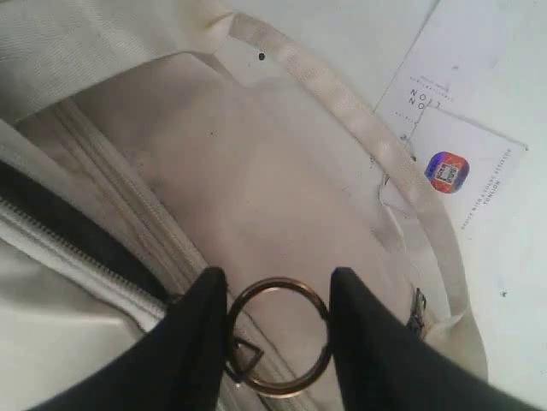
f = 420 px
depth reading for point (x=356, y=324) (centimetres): 8.4
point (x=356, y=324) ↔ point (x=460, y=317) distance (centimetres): 18.6
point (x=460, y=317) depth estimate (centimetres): 24.0
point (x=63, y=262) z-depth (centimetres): 12.5
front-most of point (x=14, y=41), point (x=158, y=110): point (x=14, y=41)
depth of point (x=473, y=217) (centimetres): 27.6
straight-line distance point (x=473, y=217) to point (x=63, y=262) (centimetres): 24.5
